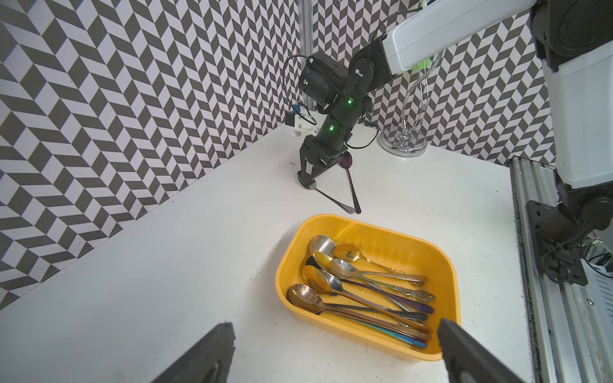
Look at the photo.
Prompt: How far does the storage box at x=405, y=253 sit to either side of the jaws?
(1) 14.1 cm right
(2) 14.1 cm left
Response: 1

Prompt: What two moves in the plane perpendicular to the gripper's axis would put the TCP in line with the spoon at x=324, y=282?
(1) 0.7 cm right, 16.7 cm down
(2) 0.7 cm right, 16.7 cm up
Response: 1

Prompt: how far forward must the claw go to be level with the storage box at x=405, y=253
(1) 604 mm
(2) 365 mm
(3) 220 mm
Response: 3

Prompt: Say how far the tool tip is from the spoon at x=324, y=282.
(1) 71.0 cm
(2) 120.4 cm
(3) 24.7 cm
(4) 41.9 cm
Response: 3

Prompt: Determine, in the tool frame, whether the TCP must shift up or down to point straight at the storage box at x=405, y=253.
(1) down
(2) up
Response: 1

